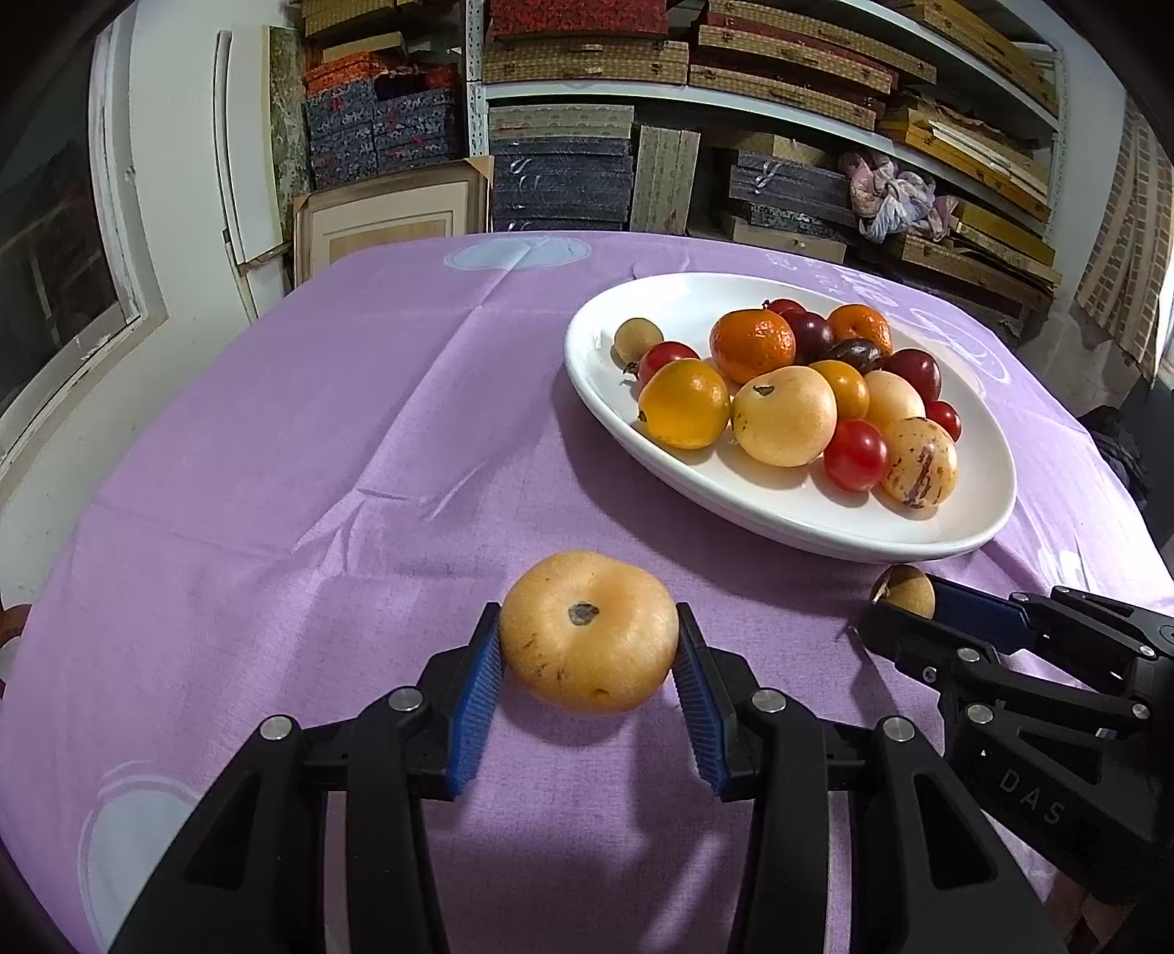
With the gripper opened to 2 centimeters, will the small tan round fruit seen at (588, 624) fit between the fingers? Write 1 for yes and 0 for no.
0
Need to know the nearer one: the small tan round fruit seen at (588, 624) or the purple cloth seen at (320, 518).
small tan round fruit
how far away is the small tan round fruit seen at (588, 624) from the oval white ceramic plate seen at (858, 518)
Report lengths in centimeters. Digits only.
13.4
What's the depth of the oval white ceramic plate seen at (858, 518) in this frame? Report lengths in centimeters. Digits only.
16.8
